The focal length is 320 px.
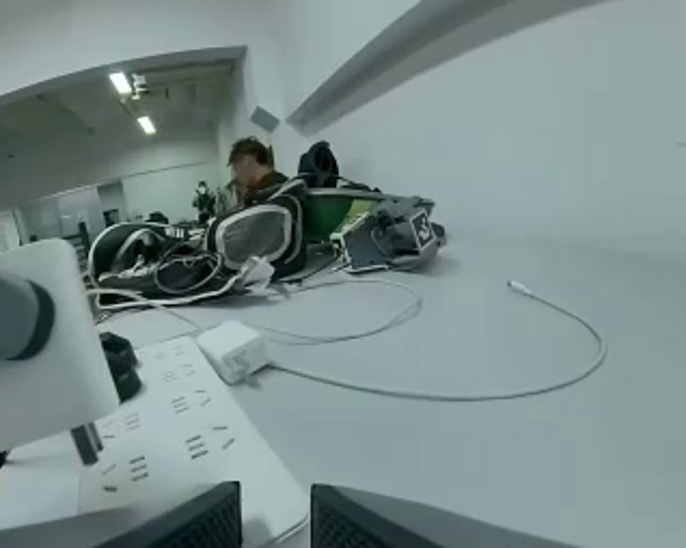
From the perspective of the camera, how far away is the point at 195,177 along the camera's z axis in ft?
15.360

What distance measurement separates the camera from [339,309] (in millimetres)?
389

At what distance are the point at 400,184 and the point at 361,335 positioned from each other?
1.342 metres

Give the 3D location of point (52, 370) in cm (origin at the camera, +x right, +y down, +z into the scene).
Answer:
(-8.7, 2.6, 7.1)

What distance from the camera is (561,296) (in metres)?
0.368

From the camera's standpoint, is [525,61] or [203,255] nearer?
[203,255]

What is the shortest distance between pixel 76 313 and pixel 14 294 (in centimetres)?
2.1

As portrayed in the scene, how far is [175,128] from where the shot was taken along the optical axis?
441.8 cm

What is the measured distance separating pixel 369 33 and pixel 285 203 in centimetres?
110.8

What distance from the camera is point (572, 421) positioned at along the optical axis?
0.166m

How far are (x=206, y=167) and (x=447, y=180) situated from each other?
4470 mm

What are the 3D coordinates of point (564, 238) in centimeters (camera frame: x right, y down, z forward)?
(55.8, -10.2, 77.4)

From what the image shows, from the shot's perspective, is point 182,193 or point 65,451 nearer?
point 65,451

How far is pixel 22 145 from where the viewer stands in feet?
11.228

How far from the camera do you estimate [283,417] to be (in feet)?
0.626

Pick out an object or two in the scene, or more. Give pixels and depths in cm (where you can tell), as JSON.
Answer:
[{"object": "loose white cable", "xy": [544, 389]}, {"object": "charger", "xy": [234, 352], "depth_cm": 23.1}]

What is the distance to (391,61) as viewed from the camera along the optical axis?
1399mm

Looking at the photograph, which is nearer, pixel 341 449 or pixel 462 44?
pixel 341 449
